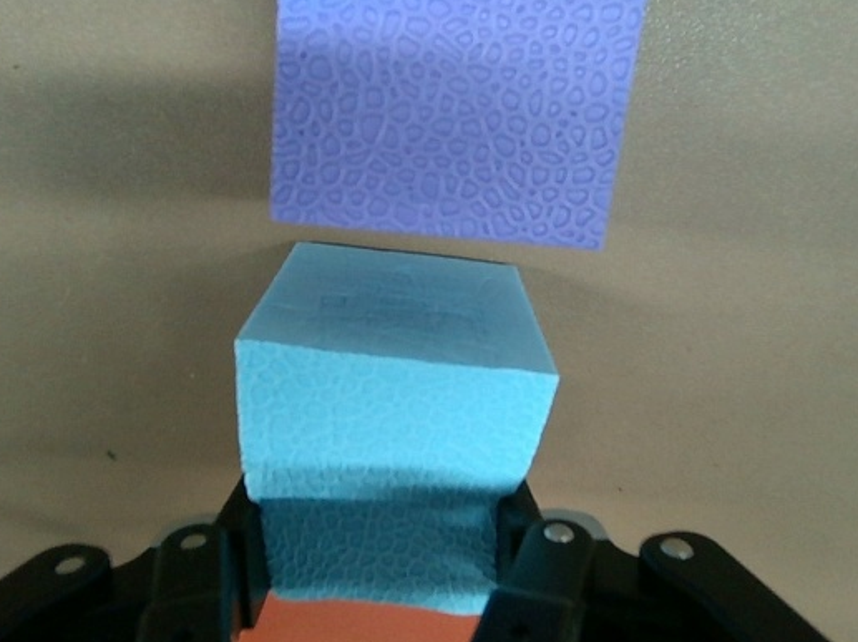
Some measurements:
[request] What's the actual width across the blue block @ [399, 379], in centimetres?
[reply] About 5.8 centimetres.
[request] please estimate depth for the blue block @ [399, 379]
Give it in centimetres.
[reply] About 11.8 centimetres.
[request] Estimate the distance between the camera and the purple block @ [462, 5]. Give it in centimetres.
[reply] About 9.9 centimetres.
